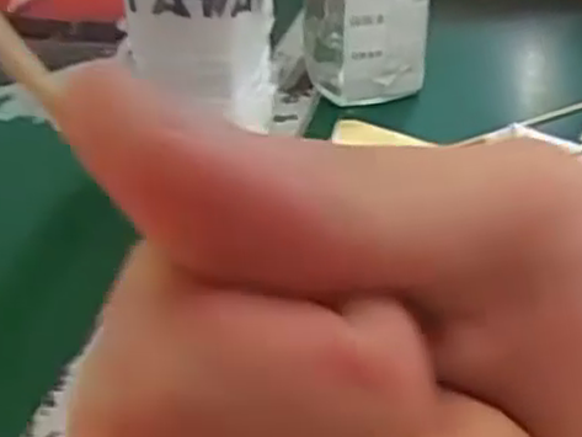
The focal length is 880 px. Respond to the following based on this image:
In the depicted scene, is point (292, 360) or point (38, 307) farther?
point (38, 307)

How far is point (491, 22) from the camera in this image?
61.1 cm

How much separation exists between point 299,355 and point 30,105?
287 millimetres

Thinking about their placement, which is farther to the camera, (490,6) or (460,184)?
(490,6)

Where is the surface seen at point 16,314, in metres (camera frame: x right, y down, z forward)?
(-0.263, 0.092, 0.881)

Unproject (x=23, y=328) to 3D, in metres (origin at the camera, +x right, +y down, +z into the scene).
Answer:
(-0.260, 0.107, 0.893)

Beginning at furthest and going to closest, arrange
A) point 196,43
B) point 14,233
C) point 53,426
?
point 14,233 > point 196,43 > point 53,426

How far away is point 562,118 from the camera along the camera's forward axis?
46.8 centimetres

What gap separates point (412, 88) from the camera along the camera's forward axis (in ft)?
1.617

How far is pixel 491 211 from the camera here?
10.1 centimetres

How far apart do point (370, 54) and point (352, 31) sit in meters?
0.018

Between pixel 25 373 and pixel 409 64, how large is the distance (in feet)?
1.960

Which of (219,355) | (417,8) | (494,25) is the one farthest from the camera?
(494,25)

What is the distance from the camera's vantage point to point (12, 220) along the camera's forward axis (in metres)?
0.825

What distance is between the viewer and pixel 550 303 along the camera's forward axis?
0.105 metres

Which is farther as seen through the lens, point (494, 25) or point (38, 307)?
point (38, 307)

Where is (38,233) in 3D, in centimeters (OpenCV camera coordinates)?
(-23.2, 1.3, 84.0)

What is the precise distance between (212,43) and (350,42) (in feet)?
0.473

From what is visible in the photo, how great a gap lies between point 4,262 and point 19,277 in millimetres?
22

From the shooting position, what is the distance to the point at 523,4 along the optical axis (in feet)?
2.050

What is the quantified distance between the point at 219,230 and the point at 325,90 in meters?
0.416

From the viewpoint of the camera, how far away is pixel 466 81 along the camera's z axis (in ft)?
1.896

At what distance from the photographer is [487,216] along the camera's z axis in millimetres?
101
